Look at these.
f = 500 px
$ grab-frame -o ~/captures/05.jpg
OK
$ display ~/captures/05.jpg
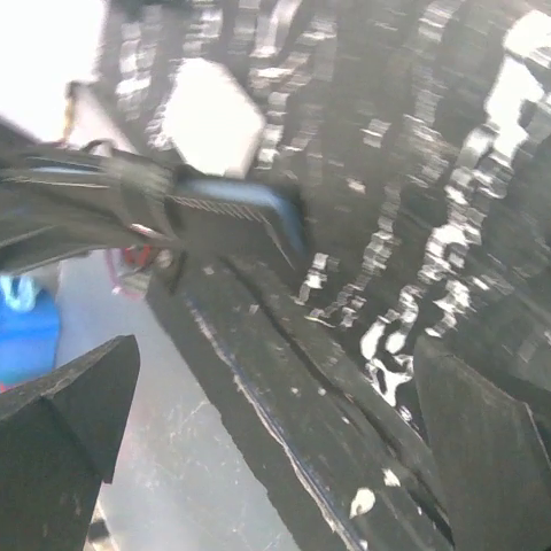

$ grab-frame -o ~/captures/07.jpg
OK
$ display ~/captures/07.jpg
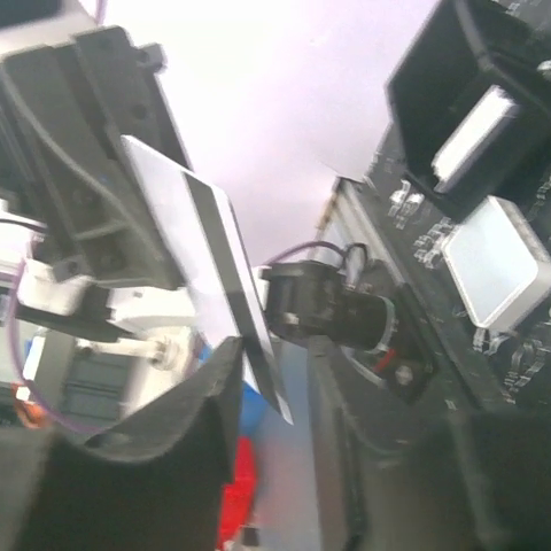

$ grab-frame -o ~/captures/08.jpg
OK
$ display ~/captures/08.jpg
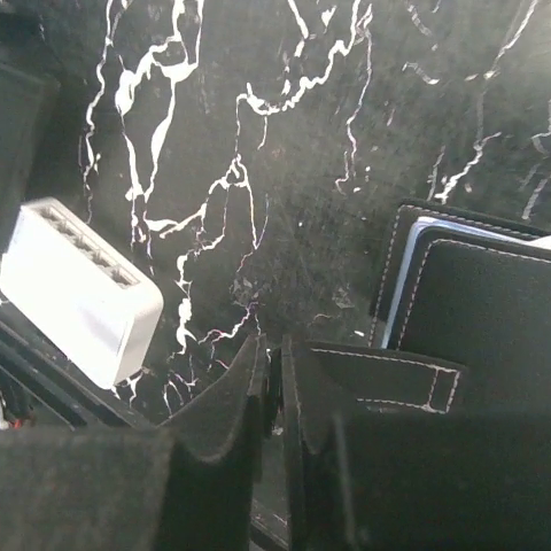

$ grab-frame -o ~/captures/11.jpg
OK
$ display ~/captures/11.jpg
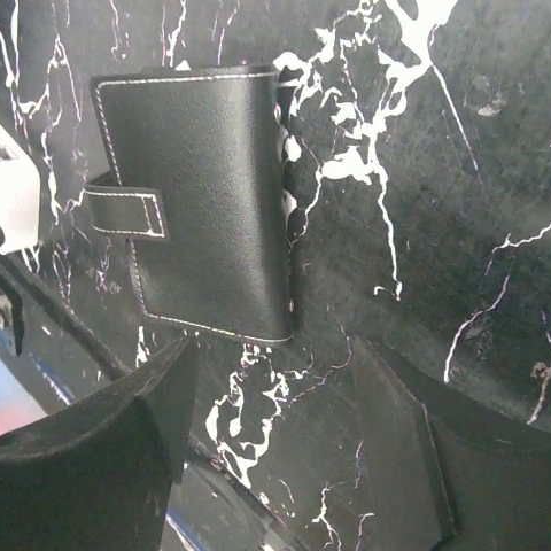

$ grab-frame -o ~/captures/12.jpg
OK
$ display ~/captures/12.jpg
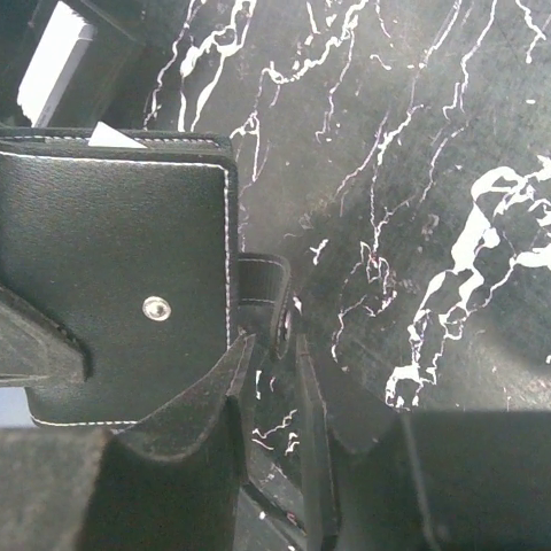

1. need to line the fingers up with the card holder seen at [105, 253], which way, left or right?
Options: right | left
left
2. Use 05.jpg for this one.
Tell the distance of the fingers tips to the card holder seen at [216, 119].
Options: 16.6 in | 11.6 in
11.6 in
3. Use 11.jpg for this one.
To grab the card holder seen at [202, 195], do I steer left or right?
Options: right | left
left
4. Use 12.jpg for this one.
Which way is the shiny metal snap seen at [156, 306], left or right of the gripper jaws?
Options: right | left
left
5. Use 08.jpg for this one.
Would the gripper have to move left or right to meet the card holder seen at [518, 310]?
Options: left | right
right
